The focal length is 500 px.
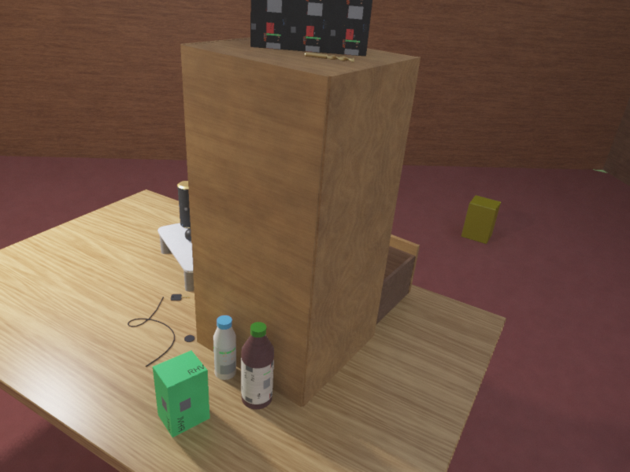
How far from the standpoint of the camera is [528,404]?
6.737ft

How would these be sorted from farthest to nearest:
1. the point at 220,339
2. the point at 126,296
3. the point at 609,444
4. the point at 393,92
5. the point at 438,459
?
the point at 609,444, the point at 126,296, the point at 220,339, the point at 438,459, the point at 393,92

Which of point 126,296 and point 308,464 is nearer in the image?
point 308,464

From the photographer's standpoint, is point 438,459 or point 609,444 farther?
point 609,444

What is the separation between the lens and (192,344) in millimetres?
1146

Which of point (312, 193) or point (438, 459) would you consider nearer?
point (312, 193)

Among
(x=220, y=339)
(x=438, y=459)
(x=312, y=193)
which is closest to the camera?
(x=312, y=193)

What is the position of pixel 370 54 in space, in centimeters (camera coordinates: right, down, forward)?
(10.0, -32.6, 89.4)

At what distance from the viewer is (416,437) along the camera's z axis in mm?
964

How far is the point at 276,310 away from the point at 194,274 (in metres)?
0.23

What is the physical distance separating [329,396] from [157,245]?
76.2cm

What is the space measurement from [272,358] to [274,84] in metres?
0.51

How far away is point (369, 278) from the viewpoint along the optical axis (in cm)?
106.9

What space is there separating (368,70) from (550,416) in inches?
70.96

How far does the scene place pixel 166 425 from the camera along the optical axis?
0.93 meters

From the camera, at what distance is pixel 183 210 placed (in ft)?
4.73

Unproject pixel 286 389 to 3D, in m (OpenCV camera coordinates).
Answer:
(-0.059, 0.315, 1.017)

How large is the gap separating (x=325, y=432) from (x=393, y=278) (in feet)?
1.39

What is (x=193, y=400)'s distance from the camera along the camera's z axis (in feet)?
3.01

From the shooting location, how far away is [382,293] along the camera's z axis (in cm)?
120.5

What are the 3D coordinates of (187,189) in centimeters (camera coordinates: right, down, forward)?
(-36.3, -13.3, 141.0)

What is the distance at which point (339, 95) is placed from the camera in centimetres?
72.7

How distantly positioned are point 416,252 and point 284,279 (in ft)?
1.72
